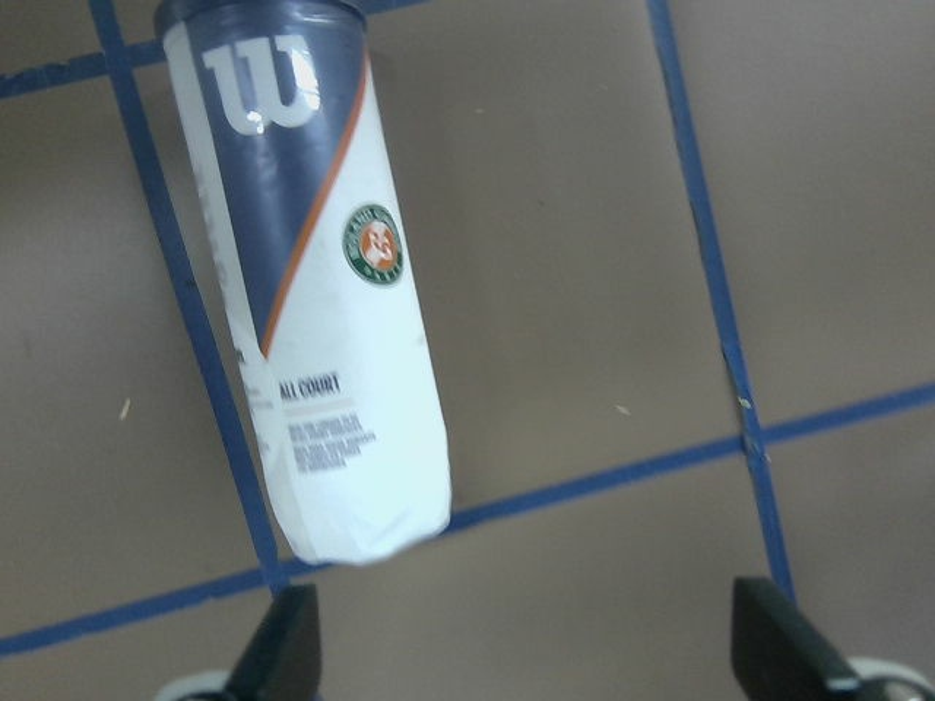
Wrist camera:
The left/right gap between the gripper fingers and the can seen at (314, 322) measures 0.067 m to the left.
The forward offset of the can seen at (314, 322) from the gripper's fingertips along the gripper's axis is 0.081 m.
From the wrist cam's viewpoint, getting the tool on the can seen at (314, 322) means going up.
